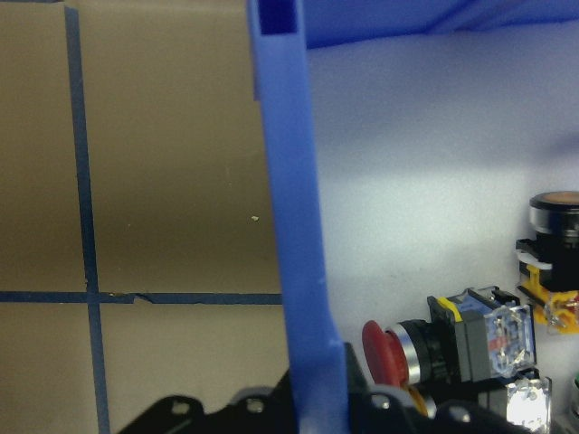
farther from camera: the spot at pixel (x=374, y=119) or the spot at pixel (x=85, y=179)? the spot at pixel (x=85, y=179)
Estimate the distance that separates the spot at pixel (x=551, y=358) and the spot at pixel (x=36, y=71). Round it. 45 cm
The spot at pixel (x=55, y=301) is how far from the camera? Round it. 36 cm
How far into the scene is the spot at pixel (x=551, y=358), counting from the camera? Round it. 32 cm
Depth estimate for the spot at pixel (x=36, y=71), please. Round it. 32 cm
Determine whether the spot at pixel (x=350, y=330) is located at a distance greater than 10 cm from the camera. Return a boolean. true
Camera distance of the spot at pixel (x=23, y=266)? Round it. 35 cm
